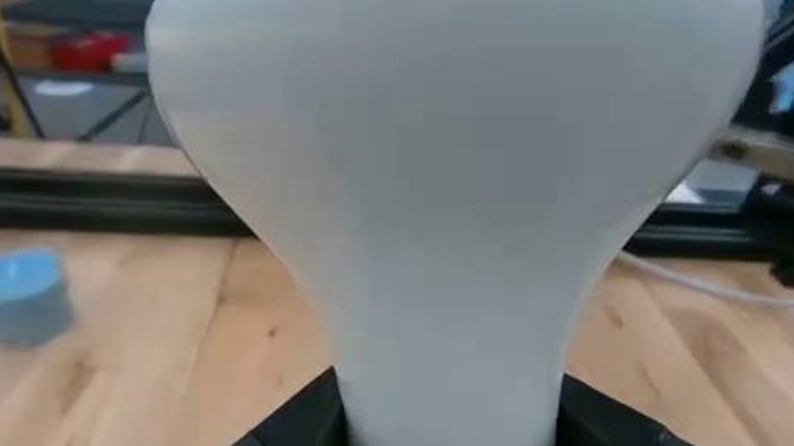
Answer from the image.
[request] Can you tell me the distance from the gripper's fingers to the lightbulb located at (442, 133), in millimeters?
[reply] approximately 61 millimeters
